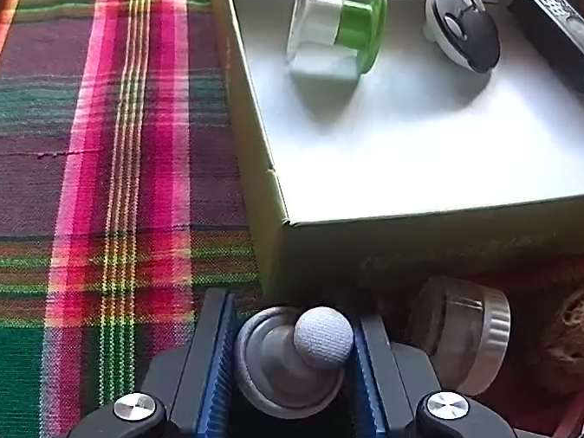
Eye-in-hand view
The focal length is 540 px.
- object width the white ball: 0.012 metres
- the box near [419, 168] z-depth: 0.171 metres
